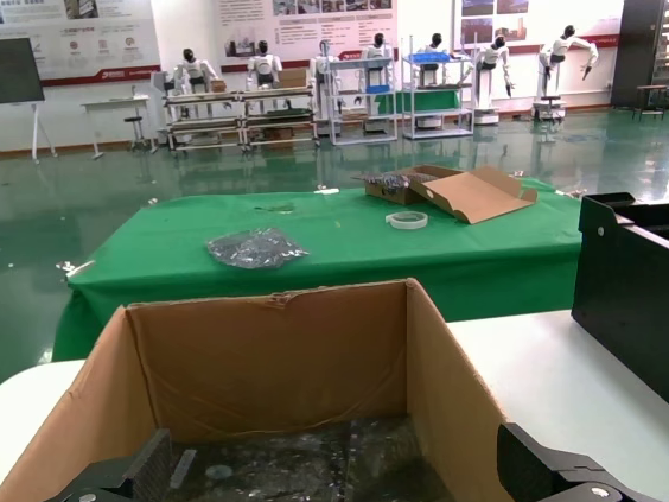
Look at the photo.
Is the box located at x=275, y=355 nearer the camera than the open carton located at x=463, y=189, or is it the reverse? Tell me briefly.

The box.

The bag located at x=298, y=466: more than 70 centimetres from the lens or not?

no

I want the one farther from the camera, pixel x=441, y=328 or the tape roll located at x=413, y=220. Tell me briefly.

The tape roll located at x=413, y=220, by depth.

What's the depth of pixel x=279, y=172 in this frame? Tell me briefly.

Roughly 510.1 centimetres from the viewpoint.

